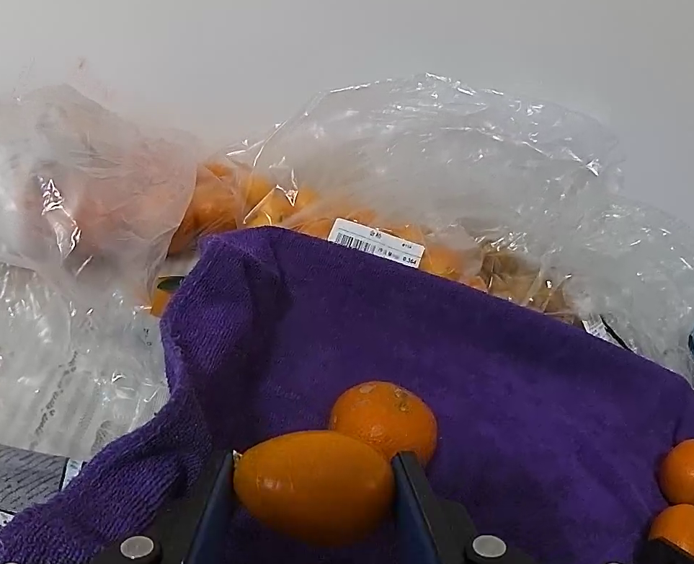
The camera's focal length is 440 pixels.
<question>I need to know which of the surface at [682, 216] and the surface at [109, 524] is farther from the camera.</question>
<answer>The surface at [682, 216].</answer>
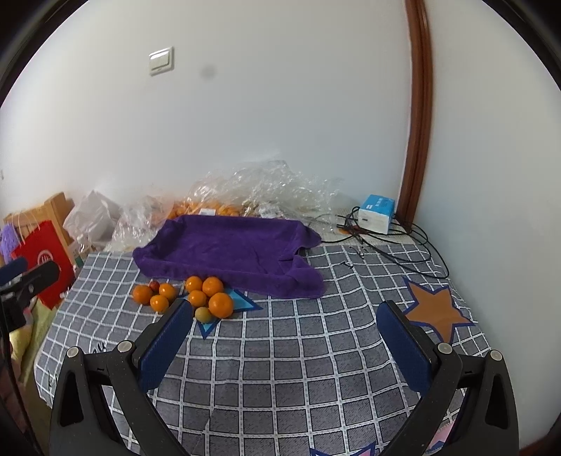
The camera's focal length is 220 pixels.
<question>I need to know which of the surface at [459, 306] and the surface at [458, 225] is farther from the camera.</question>
<answer>The surface at [458, 225].</answer>
